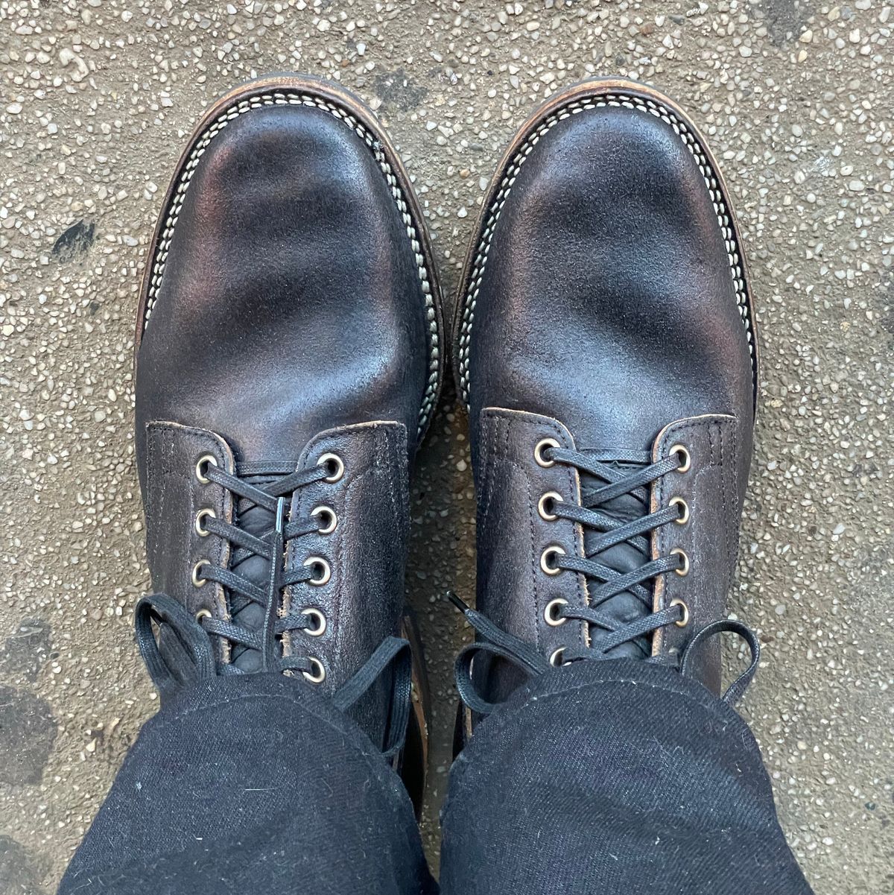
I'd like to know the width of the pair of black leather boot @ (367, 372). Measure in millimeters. Approximately 219 mm.
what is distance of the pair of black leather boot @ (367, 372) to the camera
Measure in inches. Approximately 16.0 in.
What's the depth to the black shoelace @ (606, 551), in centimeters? Approximately 39.5 cm.
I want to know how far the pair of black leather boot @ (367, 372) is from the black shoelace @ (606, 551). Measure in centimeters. Approximately 10.3 cm.
